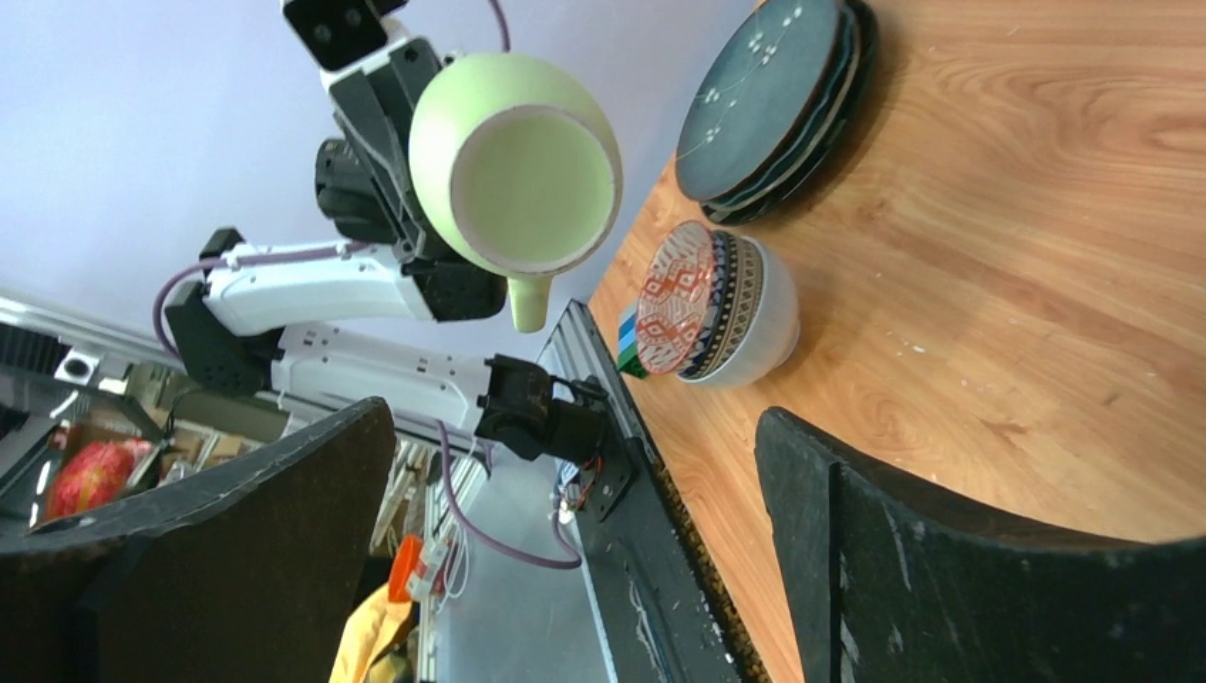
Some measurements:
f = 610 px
Is the pale green mug at x=516, y=177 small enough across to fit a 6 inches opening?
Answer:
Yes.
What's the camera depth reading for the pale green mug at x=516, y=177 in inches? Round it. Reply in plain English.
Answer:
The camera is 8 inches from the pale green mug at x=516, y=177.
